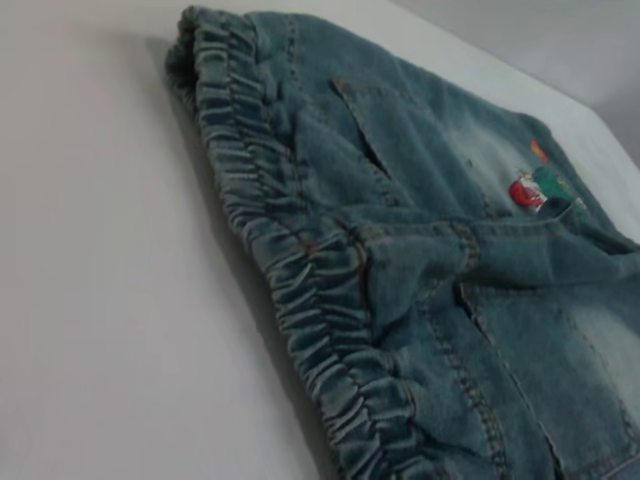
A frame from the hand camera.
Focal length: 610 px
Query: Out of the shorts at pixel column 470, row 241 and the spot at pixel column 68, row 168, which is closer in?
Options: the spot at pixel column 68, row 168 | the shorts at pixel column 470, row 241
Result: the spot at pixel column 68, row 168
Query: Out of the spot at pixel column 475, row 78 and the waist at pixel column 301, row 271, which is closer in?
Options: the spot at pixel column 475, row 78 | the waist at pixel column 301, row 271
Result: the waist at pixel column 301, row 271
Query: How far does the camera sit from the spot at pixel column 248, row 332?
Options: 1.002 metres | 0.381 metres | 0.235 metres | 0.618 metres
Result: 0.235 metres
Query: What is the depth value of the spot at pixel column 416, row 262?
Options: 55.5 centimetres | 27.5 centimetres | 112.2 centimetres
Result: 27.5 centimetres
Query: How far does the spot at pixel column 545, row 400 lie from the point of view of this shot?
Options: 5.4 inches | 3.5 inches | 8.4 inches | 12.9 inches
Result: 12.9 inches
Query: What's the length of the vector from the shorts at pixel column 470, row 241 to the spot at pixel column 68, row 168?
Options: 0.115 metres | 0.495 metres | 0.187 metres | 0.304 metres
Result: 0.187 metres
